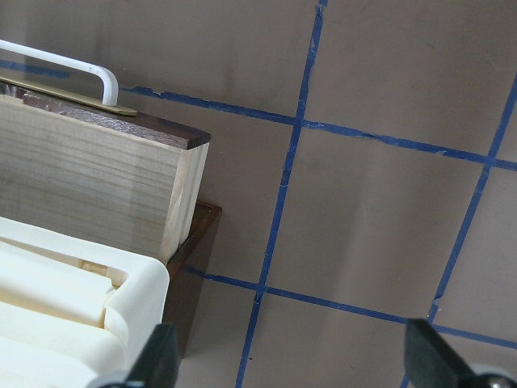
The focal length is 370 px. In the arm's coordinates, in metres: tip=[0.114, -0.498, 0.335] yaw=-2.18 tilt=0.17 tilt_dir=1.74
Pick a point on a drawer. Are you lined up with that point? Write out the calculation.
Drawer: at (97, 187)
Where the gripper would land: (300, 184)
Gap right in the picture ≈ -0.206 m
Gap up in the picture ≈ 0.021 m
Picture right, in the arm's axes = (cos(yaw), sin(yaw)) = (cos(-2.18), sin(-2.18)) = (-0.572, -0.820)
Picture up, in the arm's axes = (-sin(yaw), cos(yaw)) = (0.820, -0.572)
Move = gap right × picture right + gap up × picture up = -0.206 × (-0.572, -0.820) + 0.021 × (0.820, -0.572) = (0.135, 0.157) m
New position = tip + move = (0.114, -0.498) + (0.135, 0.157) = (0.249, -0.341) m
Distance to move = √(0.135² + 0.157²) = 0.207 m
Lined up (within 0.02 m)? 0.207 ≥ 0.02, so no
